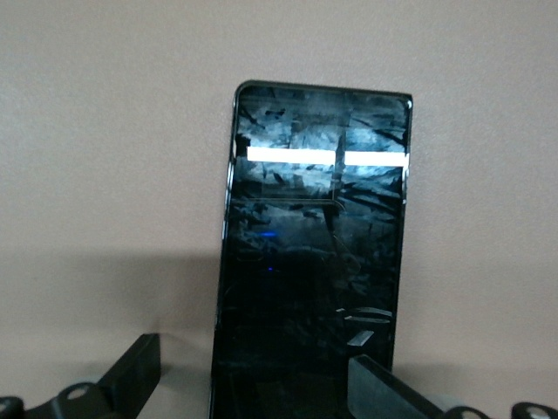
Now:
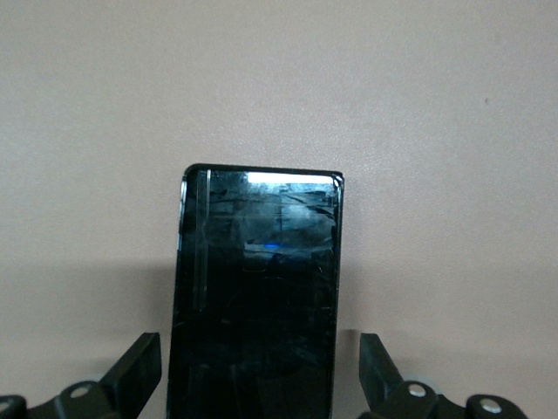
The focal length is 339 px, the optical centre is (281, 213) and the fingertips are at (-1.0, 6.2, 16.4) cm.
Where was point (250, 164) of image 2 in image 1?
[312, 83]
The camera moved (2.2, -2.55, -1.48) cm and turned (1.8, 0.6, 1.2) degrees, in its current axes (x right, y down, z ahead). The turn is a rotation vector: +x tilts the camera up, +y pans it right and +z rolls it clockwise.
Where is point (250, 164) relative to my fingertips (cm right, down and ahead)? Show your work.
Match in image 1: (312, 83)
Lens distortion: small
Corrected for the turn = (312, 83) rotated by (-1.8, -0.6, -1.2) degrees = (306, 95)
Disparity in y = 95 − 164 = -69 px
Pixels from centre = 95 − 213 = -118 px
Depth = (focal length × move down − pixels from centre × move ahead) ÷ disparity = (339 × (-2.55) − (-118) × (-1.48)) ÷ (-69) = (-864.45 − 174.64) ÷ (-69) = -1039.09 ÷ (-69) = 15.1 cm
Right of the camera = (x − centre x) × depth ÷ focal length = (250 − 281) × 15.1 ÷ 339 = -1.4 cm
Down from the camera = (y − centre y) × depth ÷ focal length = (164 − 213) × 15.1 ÷ 339 = -2.2 cm
From the fingertips = (right, down, depth) − fingertips = (-1.4, -2.2, 15.1) − (-1.0, 6.2, 16.4) = (-0.4, -8.4, -1.3) cm
If I closed now, would that point be between the fingertips? no
